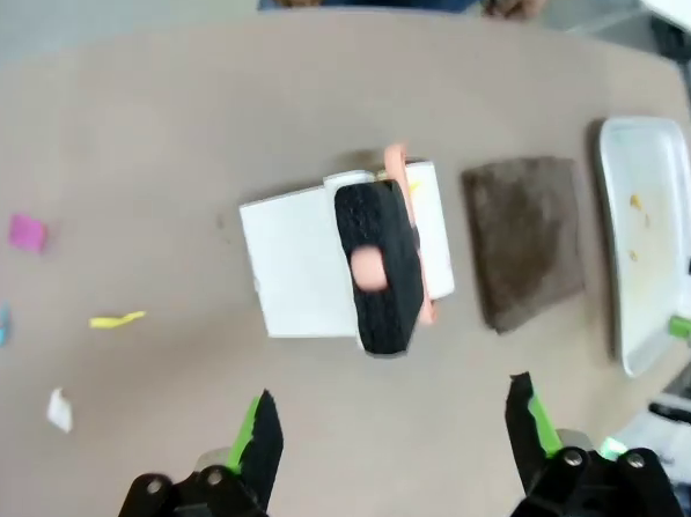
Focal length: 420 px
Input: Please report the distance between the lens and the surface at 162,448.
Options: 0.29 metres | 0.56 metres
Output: 0.29 metres
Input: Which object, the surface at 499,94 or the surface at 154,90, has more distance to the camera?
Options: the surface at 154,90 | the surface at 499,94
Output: the surface at 499,94
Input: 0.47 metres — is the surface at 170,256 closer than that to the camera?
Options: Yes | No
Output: Yes
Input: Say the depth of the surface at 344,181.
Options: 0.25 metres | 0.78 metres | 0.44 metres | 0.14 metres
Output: 0.25 metres
